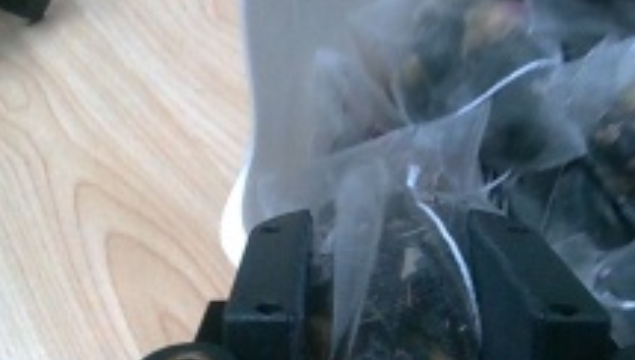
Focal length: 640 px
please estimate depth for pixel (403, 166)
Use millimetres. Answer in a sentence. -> The distance from the camera to pixel (403, 166) is 104 mm.
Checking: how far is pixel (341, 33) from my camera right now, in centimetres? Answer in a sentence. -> Along the camera's viewing axis, pixel (341, 33) is 14.0 cm out.
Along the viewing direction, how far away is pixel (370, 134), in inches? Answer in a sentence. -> The distance from the camera to pixel (370, 134) is 5.5 in.
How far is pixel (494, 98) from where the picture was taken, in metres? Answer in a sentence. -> The distance from the camera to pixel (494, 98) is 0.133 m.
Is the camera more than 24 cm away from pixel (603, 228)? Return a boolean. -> false
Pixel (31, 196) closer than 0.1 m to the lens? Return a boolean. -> false
